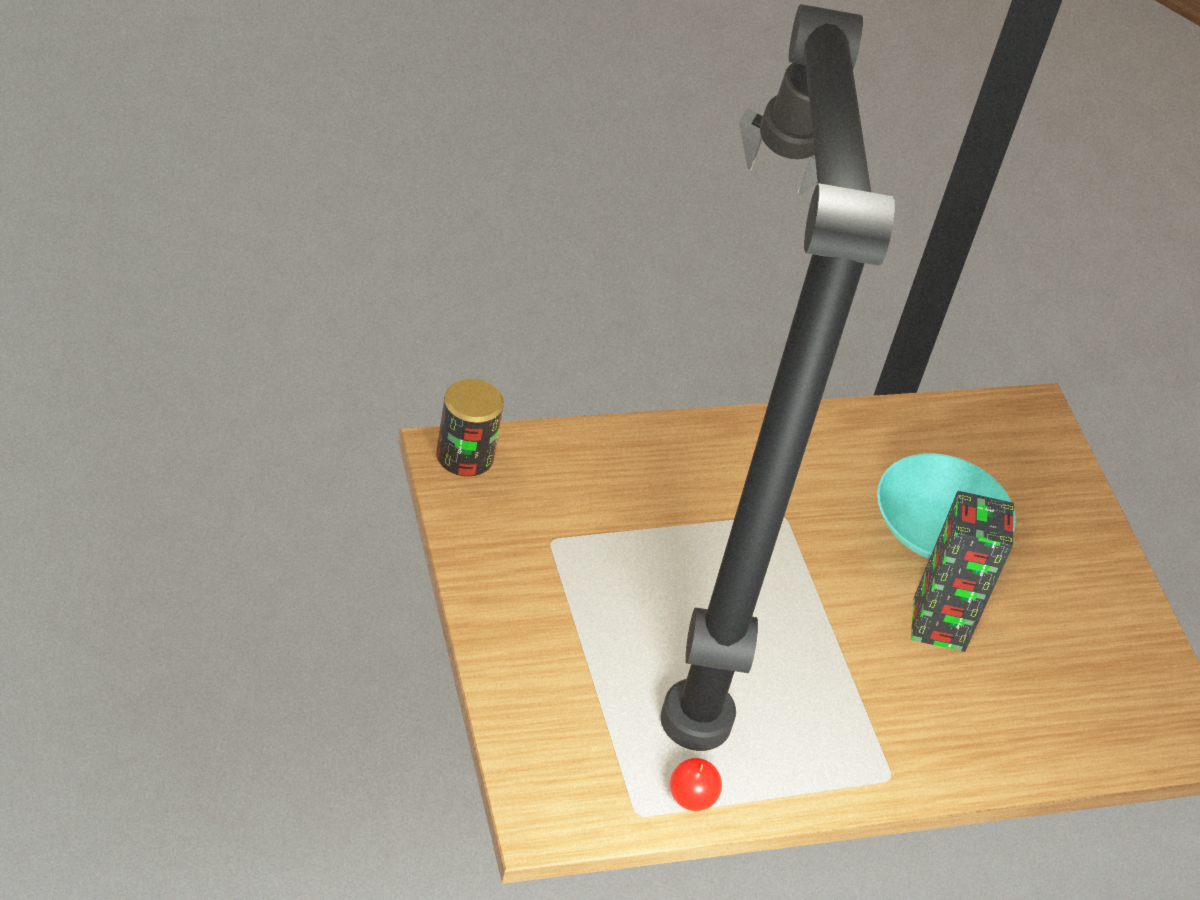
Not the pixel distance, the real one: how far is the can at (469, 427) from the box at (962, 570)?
0.62 m

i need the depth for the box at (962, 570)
2.59 m

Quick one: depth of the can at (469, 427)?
2.69 m

